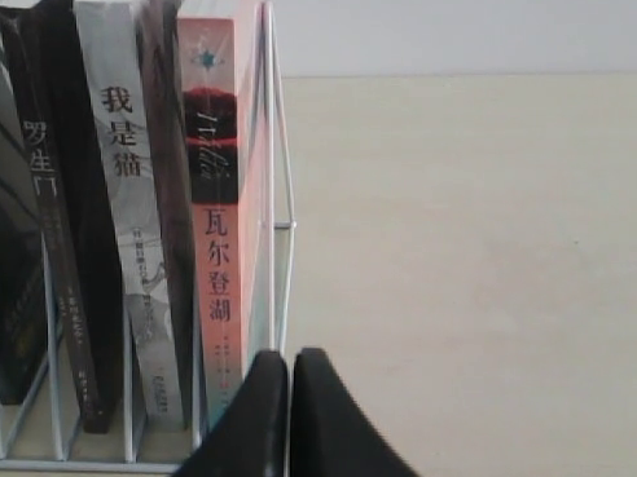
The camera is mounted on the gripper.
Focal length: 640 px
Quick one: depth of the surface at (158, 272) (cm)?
Roughly 25.7 centimeters from the viewpoint.
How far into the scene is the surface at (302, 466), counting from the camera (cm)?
I'd say 9.2 centimeters.
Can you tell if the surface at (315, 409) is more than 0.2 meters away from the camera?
No
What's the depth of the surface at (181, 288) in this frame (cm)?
I'd say 28.5 centimeters.
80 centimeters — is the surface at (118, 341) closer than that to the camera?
Yes
